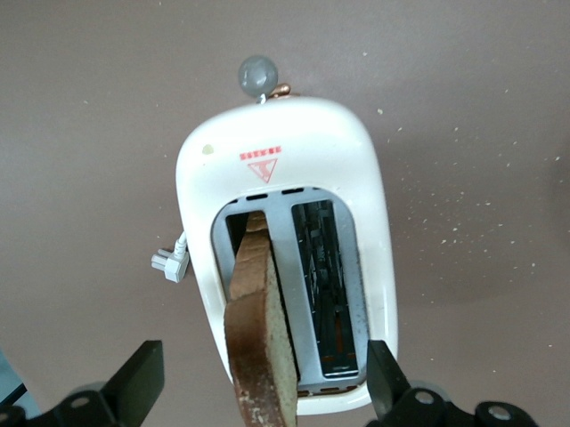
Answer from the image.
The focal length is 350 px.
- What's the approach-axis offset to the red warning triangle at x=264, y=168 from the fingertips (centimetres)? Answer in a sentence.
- Counting only the direction the gripper points, the red warning triangle at x=264, y=168 is ahead of the jaw tips by 4.3 cm.
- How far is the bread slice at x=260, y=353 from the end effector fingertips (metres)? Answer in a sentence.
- From the fingertips, the distance to the bread slice at x=260, y=353 comes to 0.007 m.
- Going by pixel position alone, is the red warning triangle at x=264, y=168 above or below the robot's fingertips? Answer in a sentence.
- The red warning triangle at x=264, y=168 appears above the robot's fingertips in the picture.
